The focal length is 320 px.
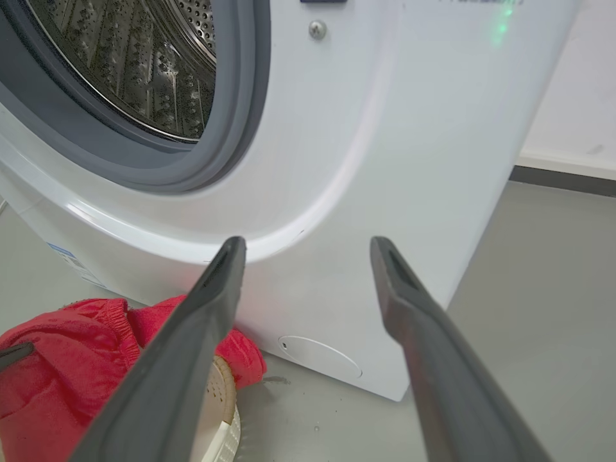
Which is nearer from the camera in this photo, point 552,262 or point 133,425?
point 133,425

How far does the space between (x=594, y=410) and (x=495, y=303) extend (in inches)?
7.48

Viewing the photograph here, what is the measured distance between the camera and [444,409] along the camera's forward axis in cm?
6.1

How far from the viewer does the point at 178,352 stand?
2.68 inches

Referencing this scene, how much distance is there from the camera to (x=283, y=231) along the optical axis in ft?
0.873

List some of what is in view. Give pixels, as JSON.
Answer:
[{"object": "shiny drum", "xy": [150, 58]}, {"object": "grey ring", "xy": [240, 129]}]

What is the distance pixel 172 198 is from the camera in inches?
12.31

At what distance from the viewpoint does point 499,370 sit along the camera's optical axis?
1.546ft

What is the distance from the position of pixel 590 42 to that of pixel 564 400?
1.966 feet

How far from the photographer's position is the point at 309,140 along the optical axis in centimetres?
20.4

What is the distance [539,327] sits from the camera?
1.678 ft

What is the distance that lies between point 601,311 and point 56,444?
75.1 cm

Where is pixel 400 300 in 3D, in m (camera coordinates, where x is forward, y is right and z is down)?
(0.083, 0.024, 0.018)

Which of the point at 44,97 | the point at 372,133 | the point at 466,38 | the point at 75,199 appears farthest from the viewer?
the point at 75,199

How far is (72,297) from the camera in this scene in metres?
0.618

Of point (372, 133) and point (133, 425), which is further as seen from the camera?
point (372, 133)

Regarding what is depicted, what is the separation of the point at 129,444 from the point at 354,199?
16.6 cm

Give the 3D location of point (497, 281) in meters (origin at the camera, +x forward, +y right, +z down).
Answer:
(0.578, 0.346, 0.091)
